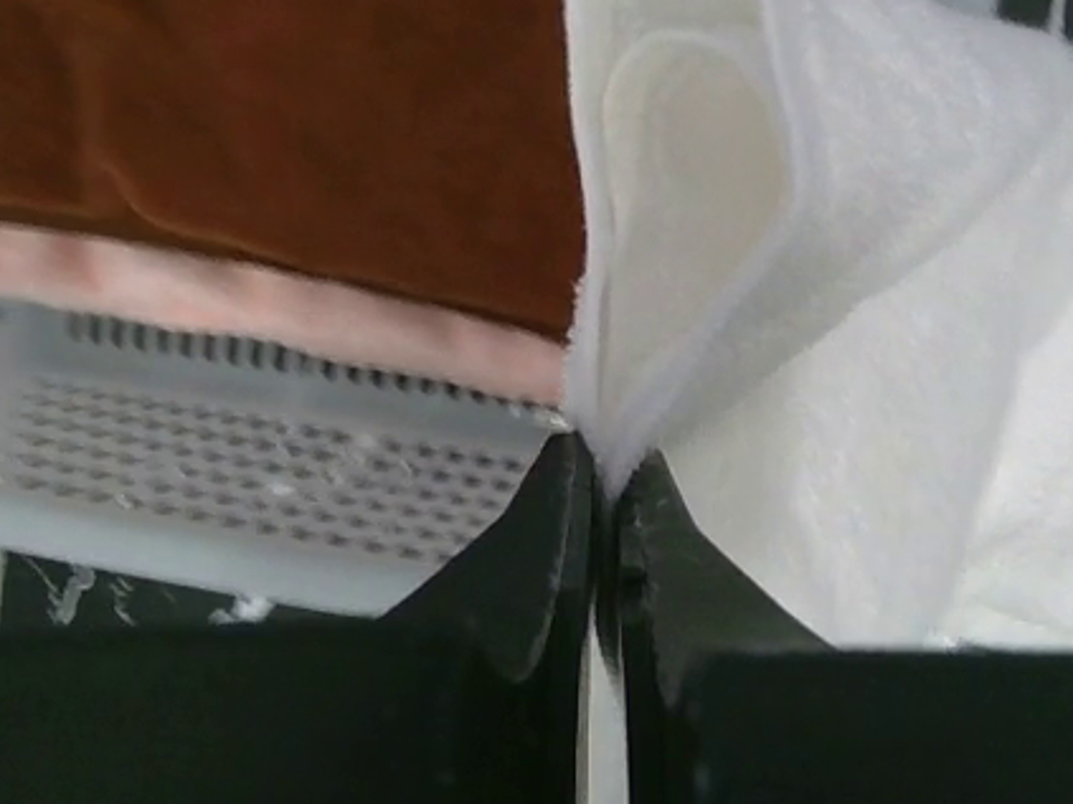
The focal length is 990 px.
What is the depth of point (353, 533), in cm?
28.8
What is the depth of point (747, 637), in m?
0.08
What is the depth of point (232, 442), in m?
0.34
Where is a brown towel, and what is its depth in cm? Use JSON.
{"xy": [211, 26], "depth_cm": 32.0}
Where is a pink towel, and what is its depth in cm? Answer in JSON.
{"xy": [161, 287], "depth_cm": 33.9}
